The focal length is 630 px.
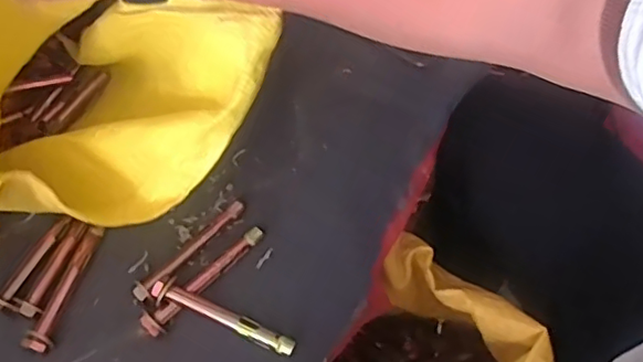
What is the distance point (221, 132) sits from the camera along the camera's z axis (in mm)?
392

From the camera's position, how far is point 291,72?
0.558m

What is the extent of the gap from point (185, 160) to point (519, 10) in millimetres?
222

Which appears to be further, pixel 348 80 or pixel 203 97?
pixel 348 80

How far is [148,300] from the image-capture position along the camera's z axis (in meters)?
0.446

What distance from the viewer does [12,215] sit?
47.4 cm

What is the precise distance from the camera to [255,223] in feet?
1.578

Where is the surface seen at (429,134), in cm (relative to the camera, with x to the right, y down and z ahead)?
(9.3, -4.1, 54.5)

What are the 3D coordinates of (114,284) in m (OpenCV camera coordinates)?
(-0.152, 0.076, 0.465)

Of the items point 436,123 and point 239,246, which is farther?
point 436,123

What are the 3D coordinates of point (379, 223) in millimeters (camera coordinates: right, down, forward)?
(46, 34, 506)

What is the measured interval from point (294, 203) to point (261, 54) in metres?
0.154

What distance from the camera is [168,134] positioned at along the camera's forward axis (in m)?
0.398

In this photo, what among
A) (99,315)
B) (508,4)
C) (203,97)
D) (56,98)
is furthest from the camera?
(56,98)

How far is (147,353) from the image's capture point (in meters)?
0.435

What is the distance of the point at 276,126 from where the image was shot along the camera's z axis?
1.770ft

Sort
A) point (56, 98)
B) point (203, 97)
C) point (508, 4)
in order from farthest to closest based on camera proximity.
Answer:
point (56, 98), point (203, 97), point (508, 4)

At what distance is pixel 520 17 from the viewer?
0.303m

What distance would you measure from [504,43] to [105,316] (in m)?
0.327

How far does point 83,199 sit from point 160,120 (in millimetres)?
88

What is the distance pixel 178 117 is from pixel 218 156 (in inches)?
1.36

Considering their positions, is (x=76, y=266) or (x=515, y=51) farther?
(x=76, y=266)

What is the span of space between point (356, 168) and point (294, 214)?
6.8cm
